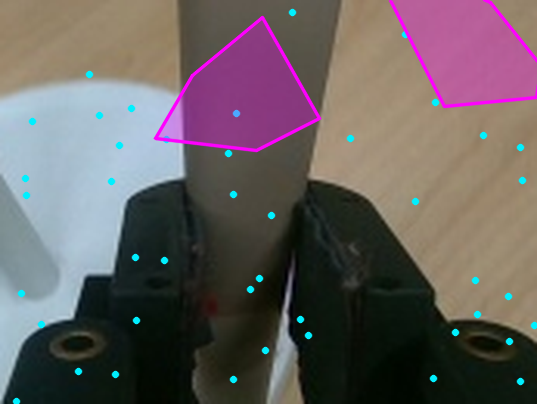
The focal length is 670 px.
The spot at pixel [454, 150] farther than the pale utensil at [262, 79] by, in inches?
8.3 inches
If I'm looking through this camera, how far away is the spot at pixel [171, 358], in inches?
2.8 inches
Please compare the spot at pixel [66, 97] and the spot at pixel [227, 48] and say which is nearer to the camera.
the spot at pixel [227, 48]
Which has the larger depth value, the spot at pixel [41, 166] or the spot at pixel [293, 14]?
the spot at pixel [41, 166]
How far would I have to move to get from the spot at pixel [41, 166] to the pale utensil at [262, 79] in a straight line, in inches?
9.1 inches
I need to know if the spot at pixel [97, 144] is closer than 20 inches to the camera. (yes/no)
yes
